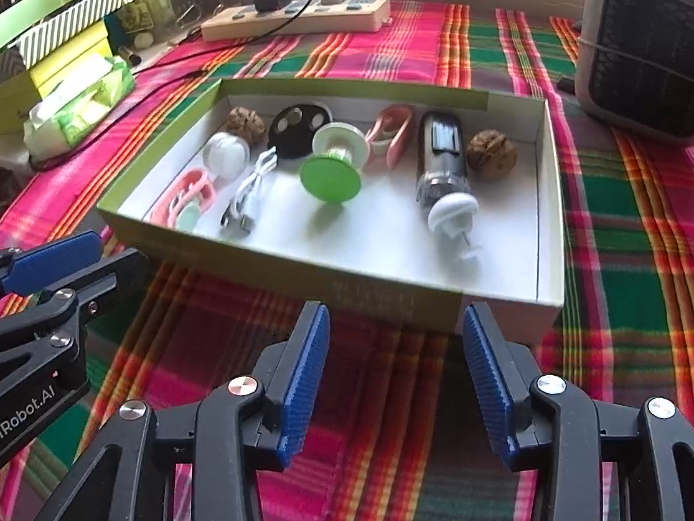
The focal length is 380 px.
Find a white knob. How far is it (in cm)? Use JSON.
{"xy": [454, 211], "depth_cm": 18.1}
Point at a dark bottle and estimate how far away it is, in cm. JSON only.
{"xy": [444, 159], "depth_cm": 20.4}
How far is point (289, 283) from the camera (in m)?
0.162
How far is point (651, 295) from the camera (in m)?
0.162
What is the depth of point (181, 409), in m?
0.071
